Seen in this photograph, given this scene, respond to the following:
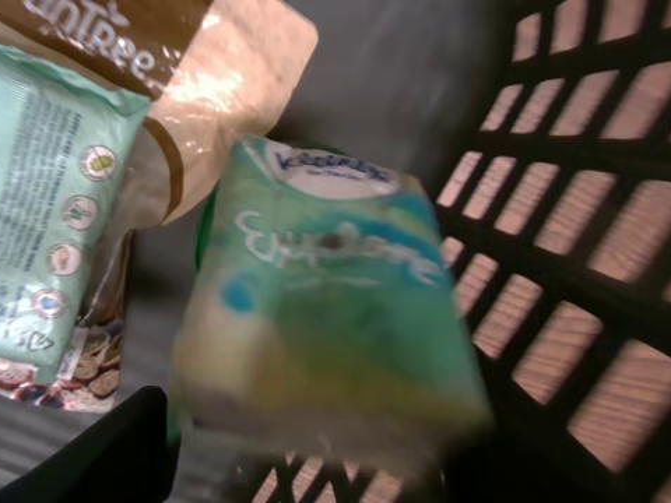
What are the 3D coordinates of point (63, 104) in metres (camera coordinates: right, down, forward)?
(-0.095, -0.051, 0.149)

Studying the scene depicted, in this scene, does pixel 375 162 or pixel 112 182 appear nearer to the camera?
pixel 112 182

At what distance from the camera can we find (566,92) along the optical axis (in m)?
0.161

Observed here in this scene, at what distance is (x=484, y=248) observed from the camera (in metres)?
0.171

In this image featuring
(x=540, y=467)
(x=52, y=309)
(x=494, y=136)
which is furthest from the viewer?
(x=494, y=136)

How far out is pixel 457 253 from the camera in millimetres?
184

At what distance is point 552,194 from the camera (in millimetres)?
150

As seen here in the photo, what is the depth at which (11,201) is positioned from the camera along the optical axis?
151 mm

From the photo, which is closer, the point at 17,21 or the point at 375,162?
the point at 17,21

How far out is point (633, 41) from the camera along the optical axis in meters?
0.140

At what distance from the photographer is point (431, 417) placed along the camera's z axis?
79mm

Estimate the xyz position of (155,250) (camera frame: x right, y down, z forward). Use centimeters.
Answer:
(-8.8, 0.0, 21.5)

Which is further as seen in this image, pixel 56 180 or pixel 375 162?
pixel 375 162

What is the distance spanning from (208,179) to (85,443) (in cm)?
14.4

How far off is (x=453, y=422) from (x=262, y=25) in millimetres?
168

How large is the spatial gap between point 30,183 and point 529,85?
0.191 m

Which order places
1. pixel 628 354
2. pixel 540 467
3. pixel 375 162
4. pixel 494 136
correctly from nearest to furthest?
1. pixel 540 467
2. pixel 628 354
3. pixel 494 136
4. pixel 375 162

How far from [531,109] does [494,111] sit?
1.02 inches

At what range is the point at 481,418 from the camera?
0.256 feet

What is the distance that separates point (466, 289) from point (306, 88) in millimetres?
114

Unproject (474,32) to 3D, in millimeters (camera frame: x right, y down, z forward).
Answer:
(61, -96, 206)

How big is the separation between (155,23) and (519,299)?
0.160 m

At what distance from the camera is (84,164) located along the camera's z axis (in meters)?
0.155
